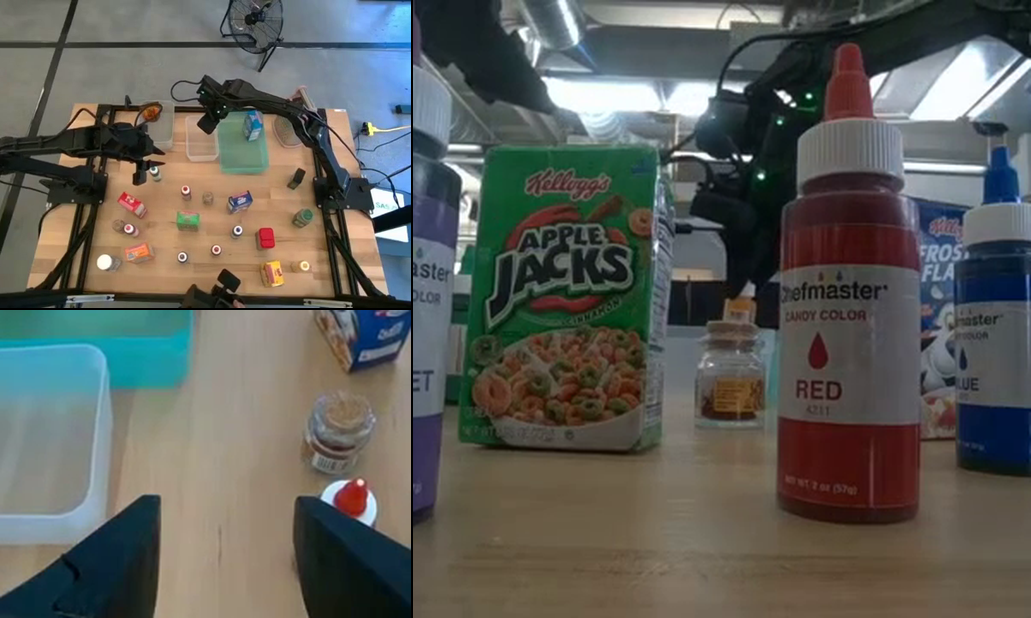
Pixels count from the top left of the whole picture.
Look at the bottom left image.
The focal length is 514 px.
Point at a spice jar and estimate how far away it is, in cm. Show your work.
Position in the image: (340, 432)
Opposite edges: (309, 423), (366, 442)
Size in pixels = √((366 - 309)² + (442 - 423)²) = 60 px
Physical size ≈ 3.7 cm
Distance = focal length × physical size / size in pixels = 514 × 3.7 / 60 = 31.7 cm
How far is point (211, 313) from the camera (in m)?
0.45
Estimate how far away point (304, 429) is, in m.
0.35
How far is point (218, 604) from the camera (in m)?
0.32
